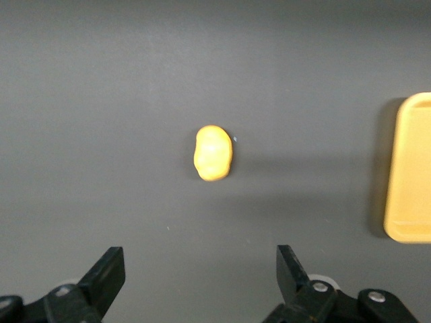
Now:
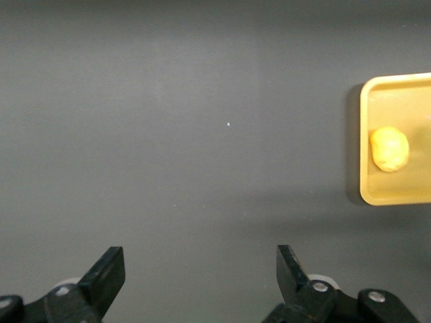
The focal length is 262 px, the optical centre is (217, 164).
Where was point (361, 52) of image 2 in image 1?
[405, 58]
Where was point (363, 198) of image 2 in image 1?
[386, 232]
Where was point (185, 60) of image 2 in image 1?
[185, 59]
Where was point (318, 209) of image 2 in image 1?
[333, 241]
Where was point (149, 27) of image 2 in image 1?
[142, 14]
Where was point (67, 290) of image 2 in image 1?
on the gripper
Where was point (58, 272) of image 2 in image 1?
[36, 293]
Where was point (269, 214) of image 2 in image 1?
[277, 244]
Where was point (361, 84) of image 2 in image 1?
[400, 98]
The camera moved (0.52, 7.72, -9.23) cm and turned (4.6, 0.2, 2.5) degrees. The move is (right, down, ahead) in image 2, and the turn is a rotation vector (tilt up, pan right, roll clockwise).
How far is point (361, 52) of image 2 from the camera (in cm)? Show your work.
Same point in image 1: (405, 58)
Lens distortion: small
Without the rotation = (405, 58) rotated by (-4.6, -0.2, -2.5) degrees = (394, 74)
Shift in x = 394 - 361 = 33 px
Pixels from centre = 394 - 217 = 177 px
Depth = (focal length · move right - pixels from centre · move ahead) / shift = (262 · 0.52 - 177 · (-9.23)) / 33 = (136.24 - (-1633.71)) / 33 = 1769.95 / 33 = 53.6 cm
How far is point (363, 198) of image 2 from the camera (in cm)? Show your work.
Same point in image 1: (386, 232)
Lens distortion: small
Without the rotation = (386, 232) rotated by (-4.6, -0.2, -2.5) degrees = (392, 247)
Shift in y = 247 - 198 = 49 px
Pixels from centre = 247 - 164 = 83 px
Depth = (focal length · move down - pixels from centre · move ahead) / shift = (262 · 7.72 - 83 · (-9.23)) / 49 = (2022.64 - (-766.09)) / 49 = 2788.73 / 49 = 56.9 cm
